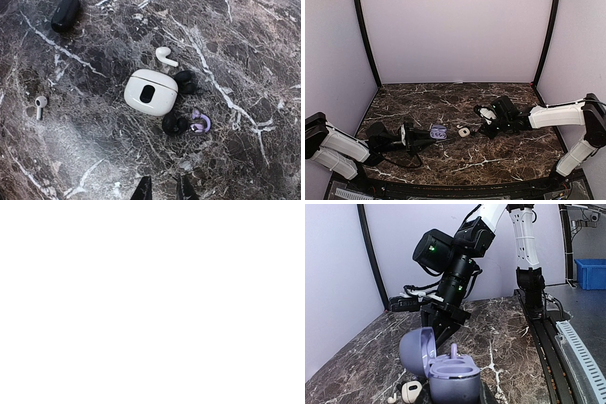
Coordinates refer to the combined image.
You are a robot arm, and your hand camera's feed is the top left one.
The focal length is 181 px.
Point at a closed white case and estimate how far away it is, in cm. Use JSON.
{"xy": [151, 92], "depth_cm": 17.7}
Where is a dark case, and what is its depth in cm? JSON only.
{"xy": [66, 14], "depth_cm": 22.1}
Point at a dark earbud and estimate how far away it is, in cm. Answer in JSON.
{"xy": [173, 124], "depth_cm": 17.9}
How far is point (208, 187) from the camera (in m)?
0.168
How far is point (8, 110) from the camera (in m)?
0.200
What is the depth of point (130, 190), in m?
0.169
